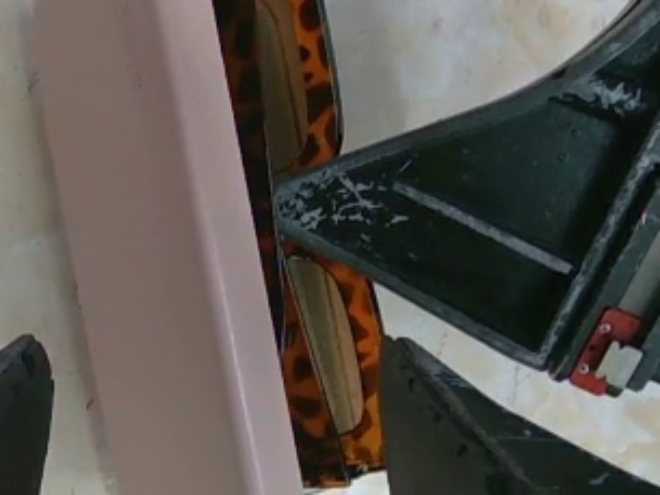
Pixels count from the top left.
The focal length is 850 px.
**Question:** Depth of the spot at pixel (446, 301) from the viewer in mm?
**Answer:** 211 millimeters

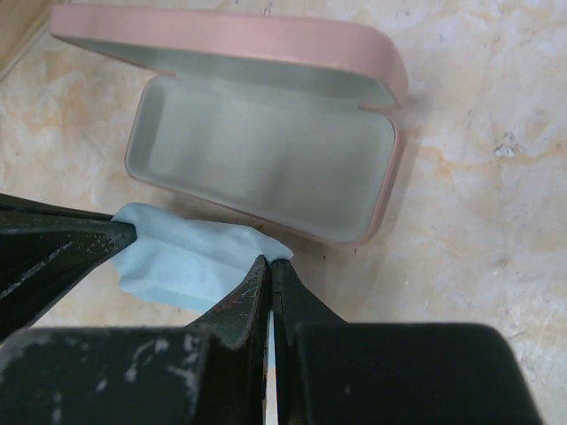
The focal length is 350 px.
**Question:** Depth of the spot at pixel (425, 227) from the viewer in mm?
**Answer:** 166 millimeters

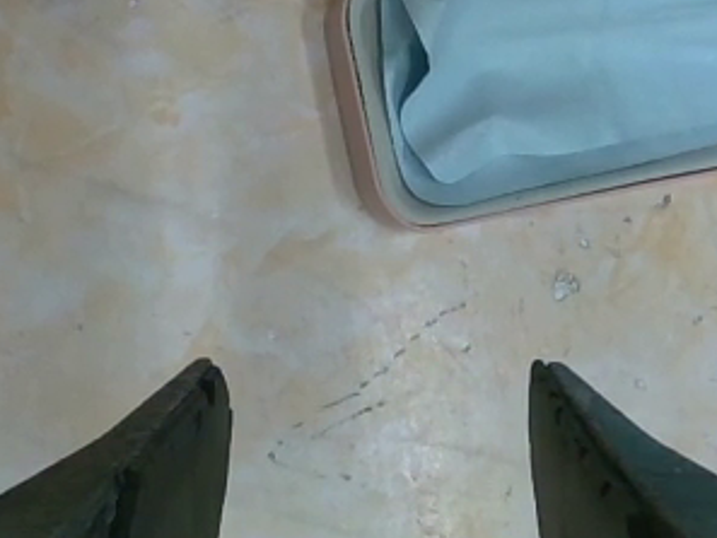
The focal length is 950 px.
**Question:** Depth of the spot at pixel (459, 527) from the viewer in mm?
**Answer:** 259 millimeters

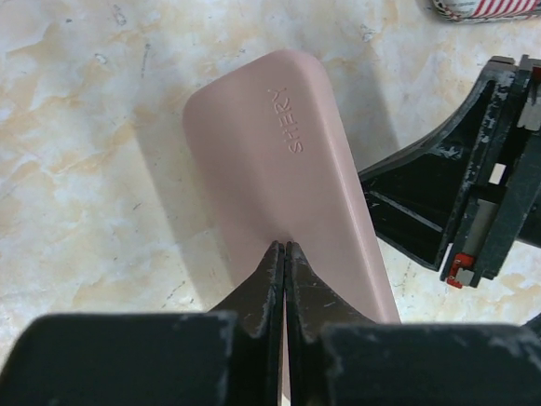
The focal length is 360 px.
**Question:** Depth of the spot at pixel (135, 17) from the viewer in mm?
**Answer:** 200 millimeters

